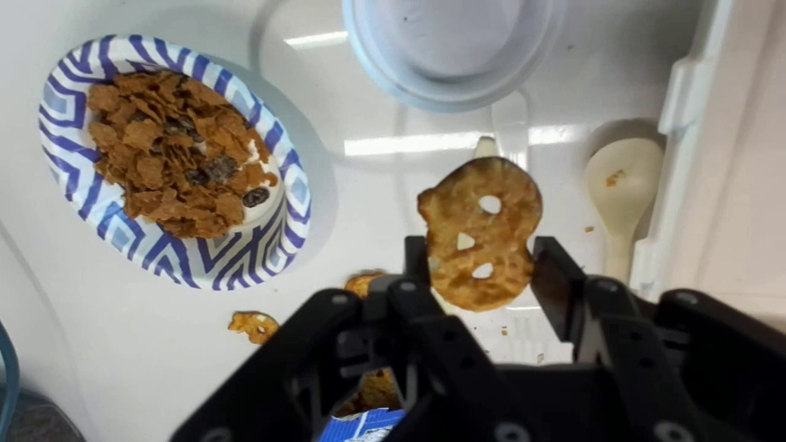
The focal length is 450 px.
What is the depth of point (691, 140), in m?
0.193
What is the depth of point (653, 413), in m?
0.074
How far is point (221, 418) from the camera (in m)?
0.081
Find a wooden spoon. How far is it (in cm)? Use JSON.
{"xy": [623, 183], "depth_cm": 23.1}
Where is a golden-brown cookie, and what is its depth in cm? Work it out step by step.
Position in the image: (481, 211)
Edges: (427, 244), (538, 224)
Span in pixels = sqrt((538 - 427)**2 + (244 - 224)**2) = 113 px
Real span ~ 4.0 cm
Distance from the camera = focal length * real span / span in pixels = 450 * 4.0 / 113 = 15.9 cm
